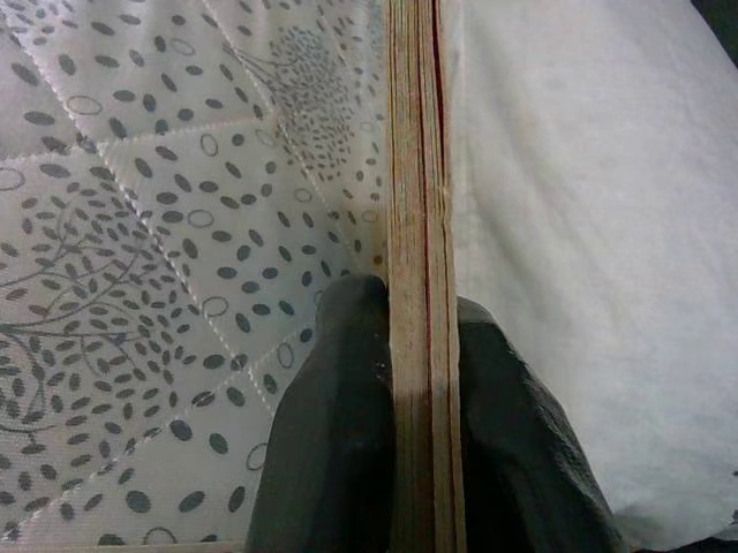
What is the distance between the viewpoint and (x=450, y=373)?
6.4cm

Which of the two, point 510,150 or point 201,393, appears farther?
point 510,150

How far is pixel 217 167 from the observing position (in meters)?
0.188

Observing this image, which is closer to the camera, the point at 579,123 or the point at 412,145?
the point at 412,145

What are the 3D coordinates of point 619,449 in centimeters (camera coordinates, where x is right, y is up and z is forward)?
(11.4, -8.1, 21.5)

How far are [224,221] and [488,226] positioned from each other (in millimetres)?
167

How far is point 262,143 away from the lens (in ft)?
0.692

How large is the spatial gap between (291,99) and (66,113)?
0.354 feet

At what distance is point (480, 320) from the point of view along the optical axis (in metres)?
0.074

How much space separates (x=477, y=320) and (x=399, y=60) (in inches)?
1.99

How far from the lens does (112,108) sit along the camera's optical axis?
166 millimetres

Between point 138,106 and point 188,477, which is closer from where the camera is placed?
point 188,477

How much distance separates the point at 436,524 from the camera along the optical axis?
0.060 m

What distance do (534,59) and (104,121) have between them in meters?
0.259

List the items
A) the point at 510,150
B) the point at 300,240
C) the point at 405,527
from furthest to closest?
the point at 510,150, the point at 300,240, the point at 405,527

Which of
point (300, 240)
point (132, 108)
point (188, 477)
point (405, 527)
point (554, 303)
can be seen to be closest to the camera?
point (405, 527)

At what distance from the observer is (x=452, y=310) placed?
6.6cm

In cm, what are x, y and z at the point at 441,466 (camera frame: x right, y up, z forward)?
(0.9, -2.5, 6.1)

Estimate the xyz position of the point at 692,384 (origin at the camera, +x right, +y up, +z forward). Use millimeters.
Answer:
(149, -51, 215)

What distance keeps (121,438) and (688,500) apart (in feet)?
0.807

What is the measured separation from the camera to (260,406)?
0.166 meters

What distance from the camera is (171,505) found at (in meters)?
0.137

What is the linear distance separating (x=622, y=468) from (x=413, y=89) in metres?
0.210
